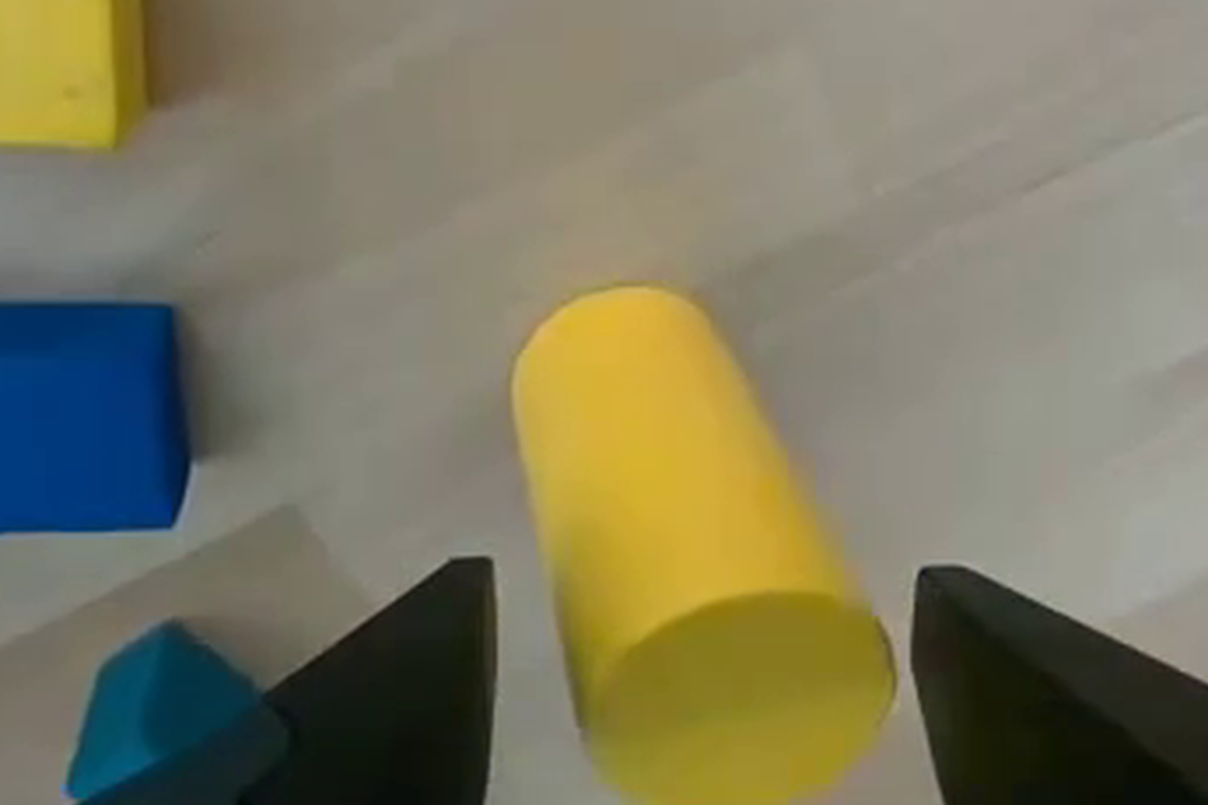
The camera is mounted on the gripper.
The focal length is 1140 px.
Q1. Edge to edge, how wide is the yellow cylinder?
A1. 2.6 cm or so.

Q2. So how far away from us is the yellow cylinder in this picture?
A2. It's roughly 9.7 cm from the lens.

